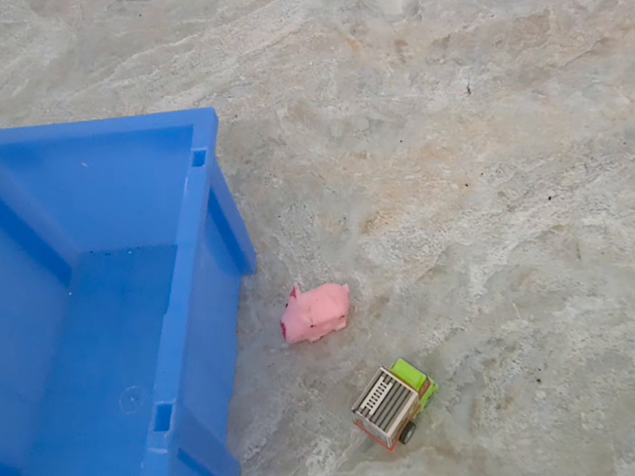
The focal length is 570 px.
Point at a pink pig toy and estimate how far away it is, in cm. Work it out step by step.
Location: (316, 310)
Edges: (283, 316), (348, 309)
Size in the image = sqrt((348 - 283)^2 + (316 - 309)^2) = 65 px
Actual size: about 4.1 cm
Depth = focal length * actual size / size in the image = 570 * 4.1 / 65 = 36.0 cm
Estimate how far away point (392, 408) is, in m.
0.312
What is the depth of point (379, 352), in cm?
36.7
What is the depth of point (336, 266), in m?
0.403
